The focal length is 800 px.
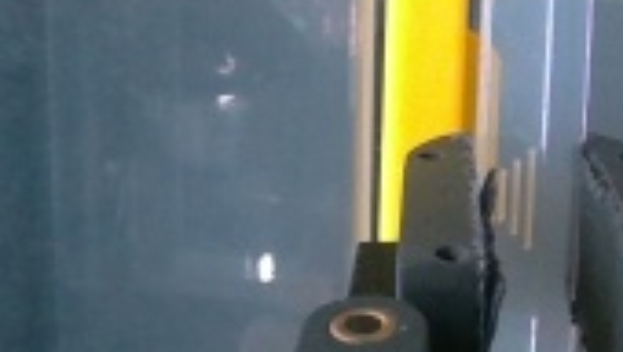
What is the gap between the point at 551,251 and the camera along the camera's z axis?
0.291 feet

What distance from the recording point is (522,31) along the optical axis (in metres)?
0.09

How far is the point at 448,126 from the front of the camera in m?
0.10

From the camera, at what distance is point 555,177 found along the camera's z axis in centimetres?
8.8

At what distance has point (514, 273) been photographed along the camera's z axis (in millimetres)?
90

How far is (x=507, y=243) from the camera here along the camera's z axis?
0.09 m

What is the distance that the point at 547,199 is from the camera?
8.8cm

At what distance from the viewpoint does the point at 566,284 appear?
3.49 inches

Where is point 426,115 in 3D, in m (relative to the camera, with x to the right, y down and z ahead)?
(0.015, -0.008, 0.099)

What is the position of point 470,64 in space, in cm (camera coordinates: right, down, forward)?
(2.1, -1.5, 10.2)

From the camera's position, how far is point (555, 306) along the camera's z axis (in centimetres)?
8.9
